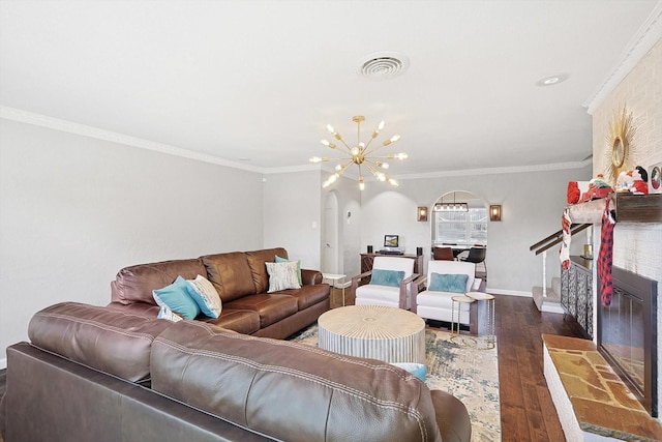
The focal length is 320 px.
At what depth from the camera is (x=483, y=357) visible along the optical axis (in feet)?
10.7

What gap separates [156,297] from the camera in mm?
2686

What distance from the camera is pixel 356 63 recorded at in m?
2.15

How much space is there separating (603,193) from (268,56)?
7.64ft

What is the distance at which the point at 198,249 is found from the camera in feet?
16.2

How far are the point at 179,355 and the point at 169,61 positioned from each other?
1.94 metres

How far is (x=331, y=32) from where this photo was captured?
71.0 inches

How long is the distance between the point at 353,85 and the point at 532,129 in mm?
2506

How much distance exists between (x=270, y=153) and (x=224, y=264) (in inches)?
79.4

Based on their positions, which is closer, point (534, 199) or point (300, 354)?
point (300, 354)

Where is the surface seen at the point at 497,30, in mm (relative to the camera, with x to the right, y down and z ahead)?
(936, -1073, 1788)

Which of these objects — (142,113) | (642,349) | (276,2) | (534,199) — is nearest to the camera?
(276,2)

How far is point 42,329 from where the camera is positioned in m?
1.47

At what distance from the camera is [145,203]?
4.20 metres

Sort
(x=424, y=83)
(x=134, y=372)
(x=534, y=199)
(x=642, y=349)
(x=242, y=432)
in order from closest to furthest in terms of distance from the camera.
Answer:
(x=242, y=432) < (x=134, y=372) < (x=642, y=349) < (x=424, y=83) < (x=534, y=199)

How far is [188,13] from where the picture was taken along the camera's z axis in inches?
64.9

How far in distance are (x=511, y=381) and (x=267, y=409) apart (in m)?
2.76

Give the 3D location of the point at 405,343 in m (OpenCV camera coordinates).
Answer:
(0.60, 0.97, 2.52)

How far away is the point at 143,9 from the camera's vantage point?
161 centimetres

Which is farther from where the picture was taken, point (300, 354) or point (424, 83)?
point (424, 83)

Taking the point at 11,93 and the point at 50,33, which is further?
the point at 11,93

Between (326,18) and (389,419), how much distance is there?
1805 mm

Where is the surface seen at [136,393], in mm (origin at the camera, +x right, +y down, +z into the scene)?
(-678, 600, 1103)
